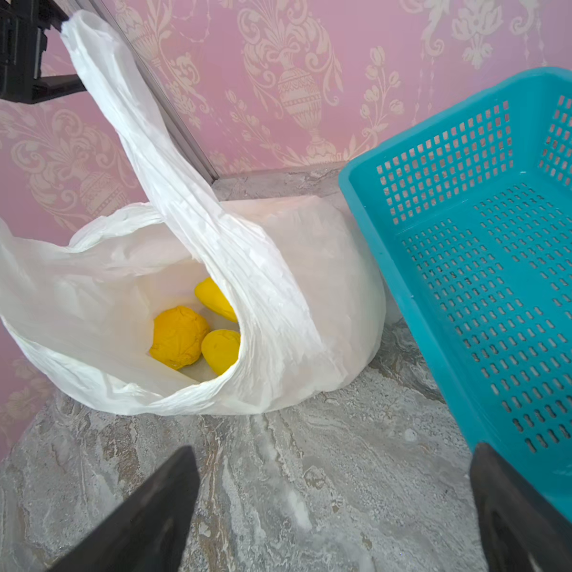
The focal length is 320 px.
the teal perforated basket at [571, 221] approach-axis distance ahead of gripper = 0.286m
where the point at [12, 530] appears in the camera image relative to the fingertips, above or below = below
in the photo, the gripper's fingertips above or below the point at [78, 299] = below
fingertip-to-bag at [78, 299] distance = 0.310m
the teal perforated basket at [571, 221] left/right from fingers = right by 0.267m
